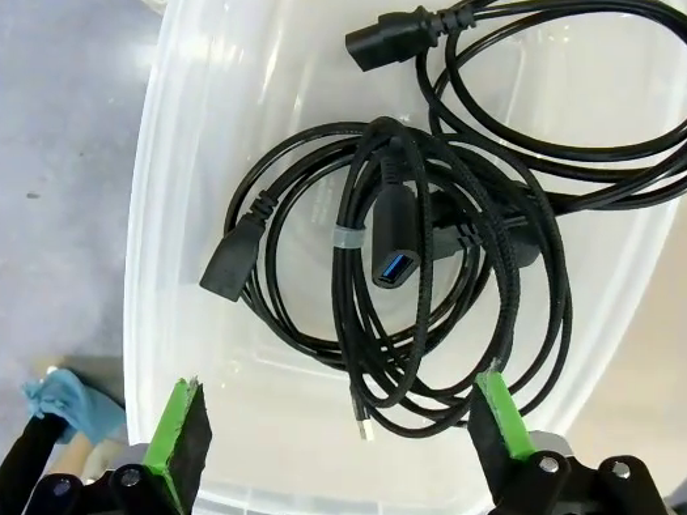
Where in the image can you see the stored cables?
(446, 204)

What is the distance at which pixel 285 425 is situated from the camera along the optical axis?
0.301 m

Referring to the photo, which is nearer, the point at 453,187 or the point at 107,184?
the point at 453,187

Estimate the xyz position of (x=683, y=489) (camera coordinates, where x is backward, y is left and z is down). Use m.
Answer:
(-1.817, -1.795, 1.212)

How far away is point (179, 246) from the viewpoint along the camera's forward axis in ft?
0.640

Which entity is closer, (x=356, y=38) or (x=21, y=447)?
(x=356, y=38)

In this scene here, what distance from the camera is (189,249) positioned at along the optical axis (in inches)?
9.48

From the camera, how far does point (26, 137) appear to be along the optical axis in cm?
109.1

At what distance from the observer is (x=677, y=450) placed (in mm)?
405

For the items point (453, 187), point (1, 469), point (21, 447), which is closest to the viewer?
point (453, 187)

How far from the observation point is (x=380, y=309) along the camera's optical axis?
298 millimetres

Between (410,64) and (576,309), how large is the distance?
157 mm

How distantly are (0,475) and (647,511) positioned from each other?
5.018ft

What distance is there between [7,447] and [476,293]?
7.073 ft

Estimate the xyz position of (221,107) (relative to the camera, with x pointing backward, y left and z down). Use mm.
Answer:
(-226, 61, -76)

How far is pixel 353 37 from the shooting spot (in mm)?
216

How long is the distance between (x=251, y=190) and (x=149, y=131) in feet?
0.357

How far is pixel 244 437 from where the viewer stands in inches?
11.13
